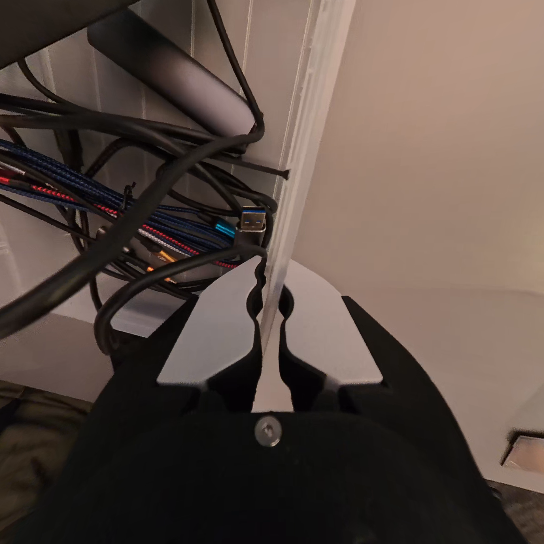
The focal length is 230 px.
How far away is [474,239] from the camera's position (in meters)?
0.170

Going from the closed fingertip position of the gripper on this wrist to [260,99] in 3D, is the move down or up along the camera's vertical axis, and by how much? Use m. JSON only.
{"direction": "up", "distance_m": 0.108}

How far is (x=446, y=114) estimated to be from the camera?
142 millimetres

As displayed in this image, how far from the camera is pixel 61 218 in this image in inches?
7.59

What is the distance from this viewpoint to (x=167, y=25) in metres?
0.142

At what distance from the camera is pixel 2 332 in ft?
0.164

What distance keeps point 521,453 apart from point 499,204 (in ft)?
1.138

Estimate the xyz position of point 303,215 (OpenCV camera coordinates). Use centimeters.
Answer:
(2.5, -4.4, 18.0)

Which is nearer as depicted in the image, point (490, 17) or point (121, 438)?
point (121, 438)

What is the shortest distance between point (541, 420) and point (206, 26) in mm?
498

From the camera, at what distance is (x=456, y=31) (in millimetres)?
126

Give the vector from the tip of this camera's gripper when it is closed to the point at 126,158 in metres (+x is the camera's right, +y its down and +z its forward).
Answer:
(-0.112, -0.082, 0.032)

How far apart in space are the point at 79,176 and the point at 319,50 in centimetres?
15.6

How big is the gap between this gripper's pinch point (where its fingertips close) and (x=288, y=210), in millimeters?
45

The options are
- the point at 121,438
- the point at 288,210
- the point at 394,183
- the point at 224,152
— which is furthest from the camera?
the point at 394,183

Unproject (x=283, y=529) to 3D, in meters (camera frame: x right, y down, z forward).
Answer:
(0.002, 0.043, 0.038)

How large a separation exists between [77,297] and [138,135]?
0.550 ft

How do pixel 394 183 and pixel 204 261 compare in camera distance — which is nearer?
pixel 204 261

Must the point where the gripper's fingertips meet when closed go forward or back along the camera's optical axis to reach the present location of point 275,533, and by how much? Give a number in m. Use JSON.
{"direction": "back", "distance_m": 0.108}

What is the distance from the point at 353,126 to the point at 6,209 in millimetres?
250

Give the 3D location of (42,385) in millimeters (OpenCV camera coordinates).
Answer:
(-337, 167, 335)

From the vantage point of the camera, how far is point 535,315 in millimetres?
187

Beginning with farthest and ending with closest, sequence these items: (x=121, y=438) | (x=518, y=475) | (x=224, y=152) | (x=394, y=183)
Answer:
(x=518, y=475) > (x=394, y=183) > (x=224, y=152) > (x=121, y=438)

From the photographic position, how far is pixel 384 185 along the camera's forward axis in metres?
0.163

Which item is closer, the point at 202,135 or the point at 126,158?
the point at 202,135

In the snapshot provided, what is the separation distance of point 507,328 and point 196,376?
258mm

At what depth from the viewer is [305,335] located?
0.078 meters
